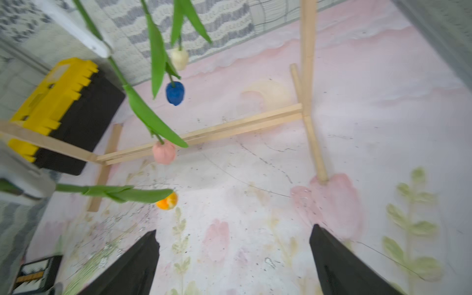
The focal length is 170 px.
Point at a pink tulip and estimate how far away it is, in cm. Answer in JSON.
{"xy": [328, 205], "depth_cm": 27.4}
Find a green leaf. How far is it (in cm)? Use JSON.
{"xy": [425, 266], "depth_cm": 21.0}
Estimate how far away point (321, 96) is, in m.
0.361
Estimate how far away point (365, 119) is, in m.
0.309
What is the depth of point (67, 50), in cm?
60.1
